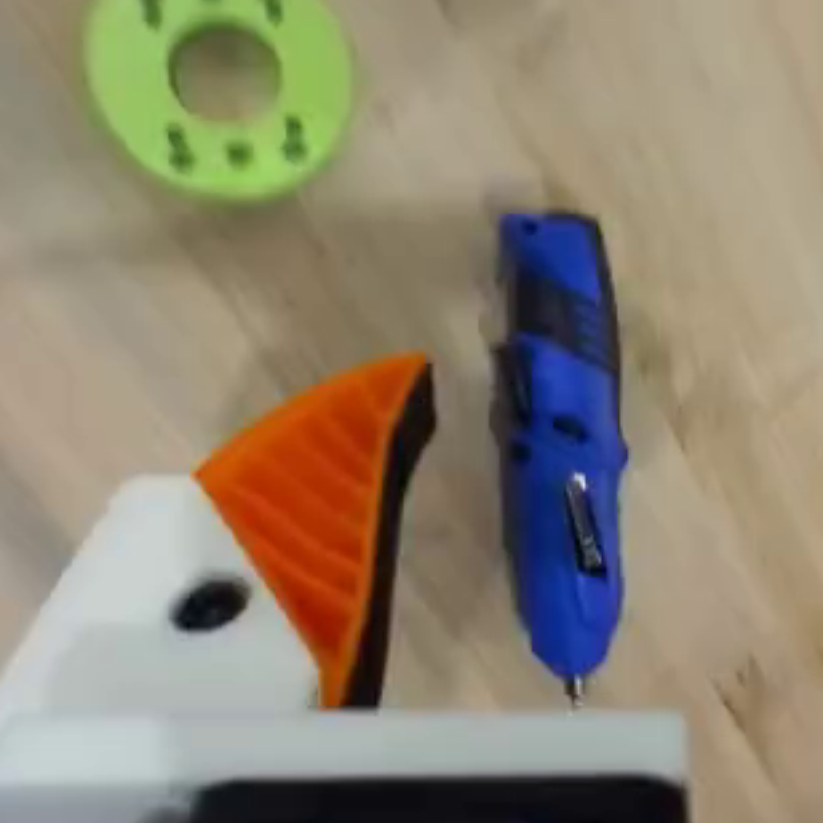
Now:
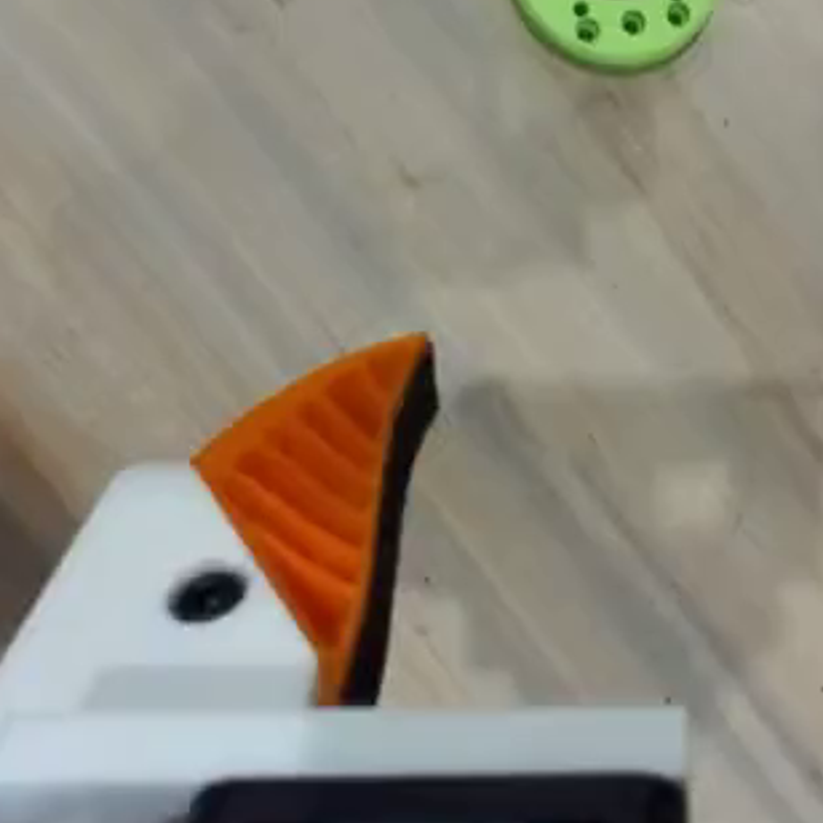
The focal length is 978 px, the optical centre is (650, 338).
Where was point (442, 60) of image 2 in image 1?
[0, 169]
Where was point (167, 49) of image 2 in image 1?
out of view
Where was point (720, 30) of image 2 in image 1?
[350, 159]
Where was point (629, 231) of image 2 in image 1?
[229, 371]
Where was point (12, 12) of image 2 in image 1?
out of view
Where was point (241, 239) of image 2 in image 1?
out of view
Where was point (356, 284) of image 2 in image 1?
out of view
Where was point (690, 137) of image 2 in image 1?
[308, 273]
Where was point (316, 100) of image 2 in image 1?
out of view
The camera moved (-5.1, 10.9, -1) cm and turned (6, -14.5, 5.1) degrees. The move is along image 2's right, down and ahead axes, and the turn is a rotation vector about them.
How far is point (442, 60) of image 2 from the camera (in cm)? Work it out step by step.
Same point in image 1: (0, 169)
Lens distortion: small
Corrected for the turn = (0, 169) rotated by (-6, 14.5, -5.1) degrees = (309, 328)
Disparity in y = 328 - 60 = 268 px
Pixels from centre = 328 - 338 = -10 px
Depth = (focal length * move down - pixels from centre * move ahead) / disparity = (978 * 10.9 - (-10) * (-1)) / 268 = (10660.2 - 10) / 268 = 10650.2 / 268 = 39.7 cm
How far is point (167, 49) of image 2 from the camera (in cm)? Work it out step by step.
Same point in image 1: out of view, so can't triangulate
Depth by eye: about 37.8 cm
